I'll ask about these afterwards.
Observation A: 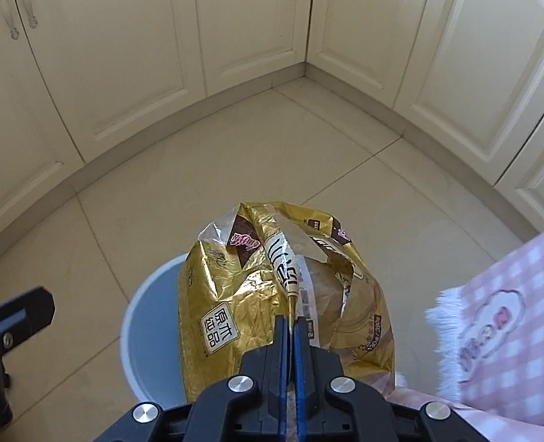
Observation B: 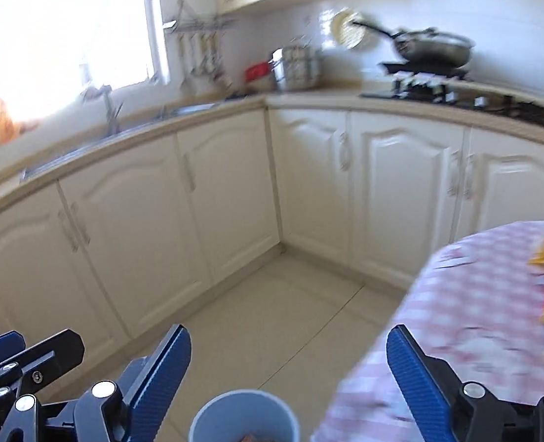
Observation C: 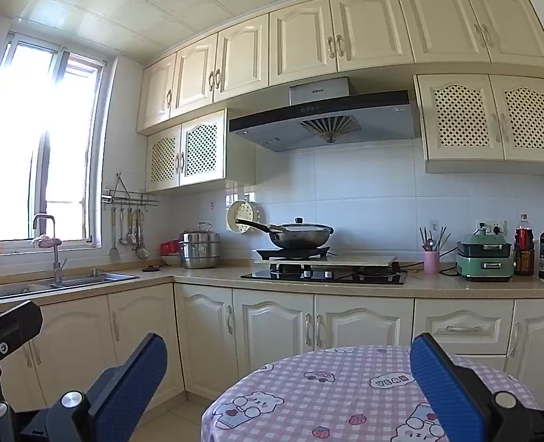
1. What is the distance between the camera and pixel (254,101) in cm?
167.7 centimetres, roughly.
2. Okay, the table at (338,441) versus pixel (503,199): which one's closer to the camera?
I'd say the table at (338,441).
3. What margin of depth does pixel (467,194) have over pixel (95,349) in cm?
Around 29.5 centimetres, I think.
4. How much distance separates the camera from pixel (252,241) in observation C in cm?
The camera is 199.3 centimetres from pixel (252,241) in observation C.
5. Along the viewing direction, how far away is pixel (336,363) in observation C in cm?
Its depth is about 61.0 centimetres.
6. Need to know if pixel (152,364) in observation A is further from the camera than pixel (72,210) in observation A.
No
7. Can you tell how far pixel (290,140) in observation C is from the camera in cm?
It's about 169.4 centimetres away.
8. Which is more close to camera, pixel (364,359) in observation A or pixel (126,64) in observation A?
Pixel (364,359) in observation A sits closer.
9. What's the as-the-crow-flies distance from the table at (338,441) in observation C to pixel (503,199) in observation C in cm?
~154.8 centimetres
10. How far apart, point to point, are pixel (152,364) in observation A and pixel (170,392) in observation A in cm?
My estimate is 6.7 centimetres.
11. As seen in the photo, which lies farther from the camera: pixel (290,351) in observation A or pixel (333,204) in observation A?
That's pixel (333,204) in observation A.
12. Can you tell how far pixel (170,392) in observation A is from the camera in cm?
It's about 42.1 centimetres away.
